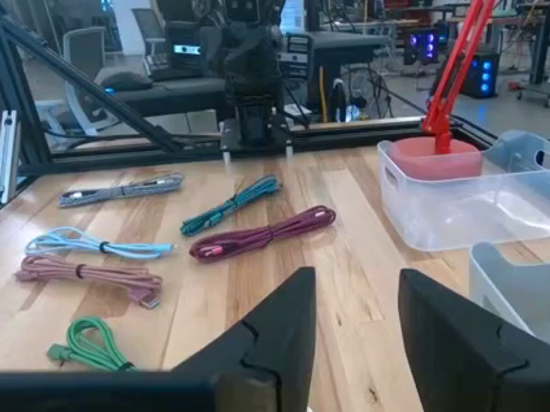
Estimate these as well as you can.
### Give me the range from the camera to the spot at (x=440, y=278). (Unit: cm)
37.9cm

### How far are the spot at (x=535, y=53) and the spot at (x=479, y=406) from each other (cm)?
588.2cm

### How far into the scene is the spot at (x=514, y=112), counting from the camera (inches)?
168.4in

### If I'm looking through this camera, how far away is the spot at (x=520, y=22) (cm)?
472.6cm

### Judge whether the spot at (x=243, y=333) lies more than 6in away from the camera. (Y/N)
N

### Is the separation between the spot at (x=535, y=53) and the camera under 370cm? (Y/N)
N

